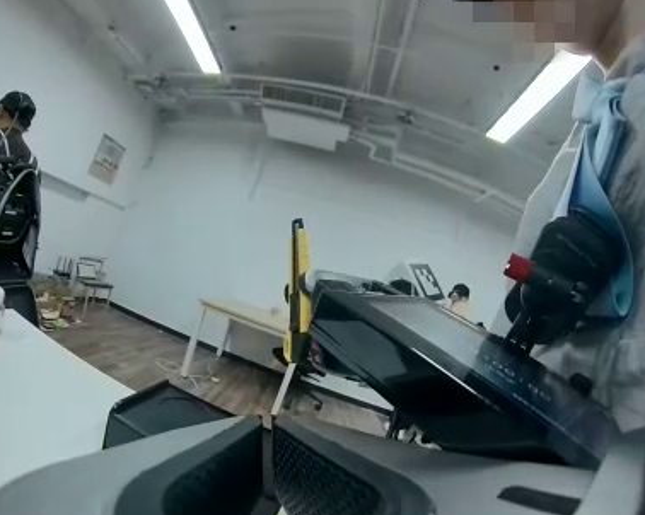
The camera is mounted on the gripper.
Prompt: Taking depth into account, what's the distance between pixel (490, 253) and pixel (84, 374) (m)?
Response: Estimated: 3.743 m.

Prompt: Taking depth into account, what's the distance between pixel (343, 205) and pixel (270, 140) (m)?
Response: Estimated: 1.264 m.

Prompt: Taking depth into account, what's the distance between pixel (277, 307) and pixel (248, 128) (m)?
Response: Estimated: 2.369 m.

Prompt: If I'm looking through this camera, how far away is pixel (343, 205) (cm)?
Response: Close to 308.0 cm.

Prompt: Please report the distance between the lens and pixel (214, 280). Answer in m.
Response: Maybe 2.881 m.

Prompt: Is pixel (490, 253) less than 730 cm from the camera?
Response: Yes.

